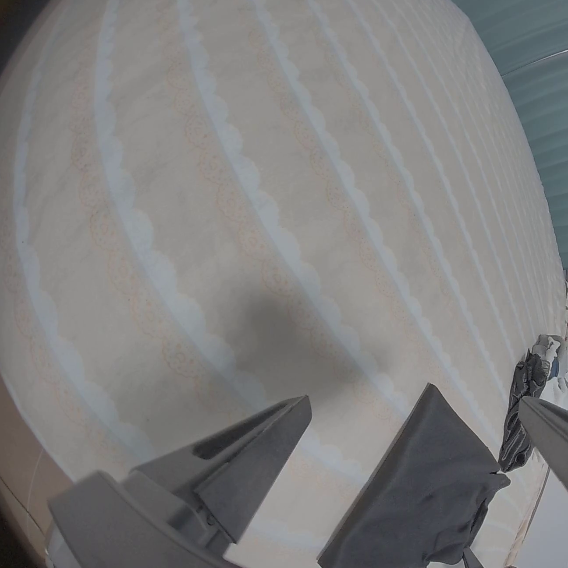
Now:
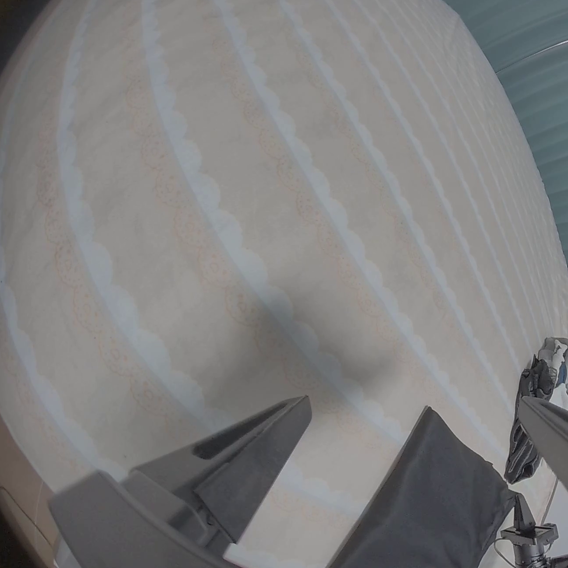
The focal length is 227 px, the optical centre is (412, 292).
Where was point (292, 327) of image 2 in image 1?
[319, 300]
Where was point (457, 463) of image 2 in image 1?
[456, 441]
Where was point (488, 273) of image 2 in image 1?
[488, 267]
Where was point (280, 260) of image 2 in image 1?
[311, 240]
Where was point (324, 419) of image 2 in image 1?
[342, 388]
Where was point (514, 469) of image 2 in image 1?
[507, 457]
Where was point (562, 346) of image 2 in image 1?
[556, 343]
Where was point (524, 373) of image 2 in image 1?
[519, 365]
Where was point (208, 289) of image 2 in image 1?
[247, 260]
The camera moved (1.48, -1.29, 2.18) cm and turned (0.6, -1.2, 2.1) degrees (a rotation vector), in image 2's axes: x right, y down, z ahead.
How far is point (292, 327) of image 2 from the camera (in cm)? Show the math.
In image 1: (319, 300)
Lens distortion: too large to triangulate
Depth by eye ≈ 13.8 cm
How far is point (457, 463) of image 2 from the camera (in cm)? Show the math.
In image 1: (456, 441)
Lens distortion: too large to triangulate
Depth by eye ≈ 22.5 cm
